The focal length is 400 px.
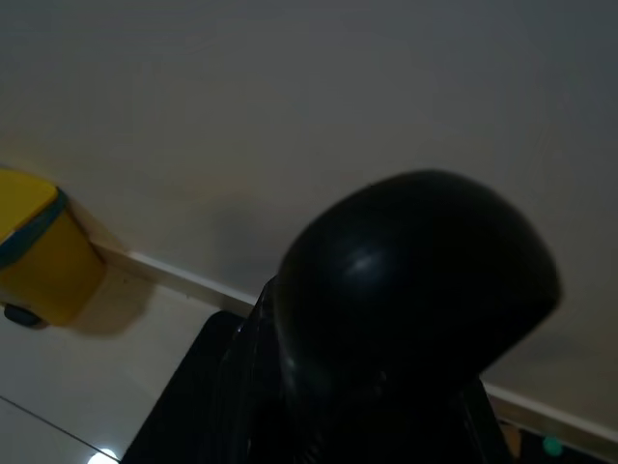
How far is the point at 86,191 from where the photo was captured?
80.4cm

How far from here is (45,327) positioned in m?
0.933

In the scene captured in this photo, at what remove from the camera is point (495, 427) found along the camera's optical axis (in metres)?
0.075

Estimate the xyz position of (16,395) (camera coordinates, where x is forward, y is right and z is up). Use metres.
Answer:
(0.845, -0.640, -0.355)

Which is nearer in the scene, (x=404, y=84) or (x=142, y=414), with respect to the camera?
(x=404, y=84)

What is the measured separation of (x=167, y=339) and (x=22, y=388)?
31.4 centimetres

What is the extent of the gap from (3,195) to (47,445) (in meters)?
0.519

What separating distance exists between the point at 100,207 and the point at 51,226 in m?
0.113

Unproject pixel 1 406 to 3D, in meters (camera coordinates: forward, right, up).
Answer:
(0.835, -0.664, -0.372)

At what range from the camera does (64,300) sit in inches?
35.55

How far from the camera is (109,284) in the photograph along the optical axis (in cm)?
100.1

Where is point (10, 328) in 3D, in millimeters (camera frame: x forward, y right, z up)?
(935, -726, -231)

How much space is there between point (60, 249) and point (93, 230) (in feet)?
0.275

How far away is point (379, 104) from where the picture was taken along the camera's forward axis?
39.4 cm

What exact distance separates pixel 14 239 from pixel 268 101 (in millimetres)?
643

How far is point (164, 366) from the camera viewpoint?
0.874m

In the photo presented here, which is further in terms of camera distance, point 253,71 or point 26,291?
point 26,291

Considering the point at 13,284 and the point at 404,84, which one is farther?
the point at 13,284

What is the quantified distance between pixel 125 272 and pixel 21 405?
348 millimetres

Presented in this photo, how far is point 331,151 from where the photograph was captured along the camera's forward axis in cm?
46.2

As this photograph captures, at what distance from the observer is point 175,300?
0.972 metres
